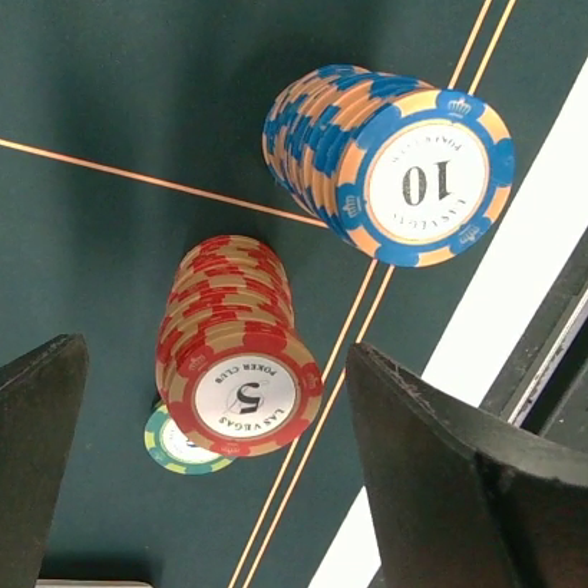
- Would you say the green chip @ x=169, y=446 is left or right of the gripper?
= left
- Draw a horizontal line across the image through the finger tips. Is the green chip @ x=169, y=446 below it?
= yes
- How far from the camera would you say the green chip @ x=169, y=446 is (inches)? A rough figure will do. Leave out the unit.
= 9
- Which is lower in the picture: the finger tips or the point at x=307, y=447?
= the point at x=307, y=447
